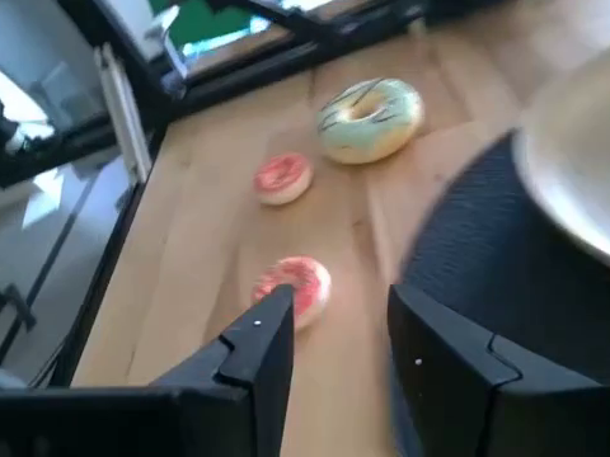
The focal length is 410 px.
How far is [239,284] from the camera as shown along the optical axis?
28.8cm

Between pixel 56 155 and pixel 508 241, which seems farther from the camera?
pixel 56 155

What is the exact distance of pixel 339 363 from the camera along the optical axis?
0.22m

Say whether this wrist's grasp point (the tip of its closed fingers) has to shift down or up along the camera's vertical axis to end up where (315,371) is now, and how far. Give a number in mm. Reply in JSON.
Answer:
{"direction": "down", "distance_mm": 59}

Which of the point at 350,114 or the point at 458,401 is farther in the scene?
the point at 350,114

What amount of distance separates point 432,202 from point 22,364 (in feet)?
6.19

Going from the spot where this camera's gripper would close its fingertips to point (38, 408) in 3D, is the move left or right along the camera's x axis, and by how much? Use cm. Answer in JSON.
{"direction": "left", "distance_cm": 3.4}

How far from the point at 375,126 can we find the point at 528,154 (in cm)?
11.3

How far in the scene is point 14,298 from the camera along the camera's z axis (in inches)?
76.56

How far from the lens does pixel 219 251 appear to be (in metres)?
0.32

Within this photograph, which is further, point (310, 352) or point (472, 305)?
point (310, 352)

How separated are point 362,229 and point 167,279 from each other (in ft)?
0.52

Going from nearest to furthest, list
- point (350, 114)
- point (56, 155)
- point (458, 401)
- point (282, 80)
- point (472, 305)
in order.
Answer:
point (458, 401) < point (472, 305) < point (350, 114) < point (282, 80) < point (56, 155)

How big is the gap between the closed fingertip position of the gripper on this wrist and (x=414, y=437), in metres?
0.11

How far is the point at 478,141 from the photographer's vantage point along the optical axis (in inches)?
11.39

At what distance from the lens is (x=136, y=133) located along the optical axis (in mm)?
445

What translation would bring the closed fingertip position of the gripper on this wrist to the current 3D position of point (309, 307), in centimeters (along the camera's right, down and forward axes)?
(-0.9, 2.7, 13.0)

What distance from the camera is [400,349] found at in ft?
0.31

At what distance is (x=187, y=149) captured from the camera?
17.70 inches

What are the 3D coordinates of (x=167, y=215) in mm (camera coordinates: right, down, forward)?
(-127, -12, 380)

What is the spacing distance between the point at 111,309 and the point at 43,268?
206.3 centimetres

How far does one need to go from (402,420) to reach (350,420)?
0.03m

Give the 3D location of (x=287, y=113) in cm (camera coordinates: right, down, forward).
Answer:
(-1.7, -11.6, 41.8)

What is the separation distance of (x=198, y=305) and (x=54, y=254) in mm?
2150

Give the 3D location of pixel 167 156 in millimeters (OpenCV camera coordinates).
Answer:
(-152, -80, 457)

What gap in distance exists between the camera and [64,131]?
0.57 m

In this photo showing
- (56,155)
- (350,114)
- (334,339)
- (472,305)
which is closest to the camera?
(472,305)
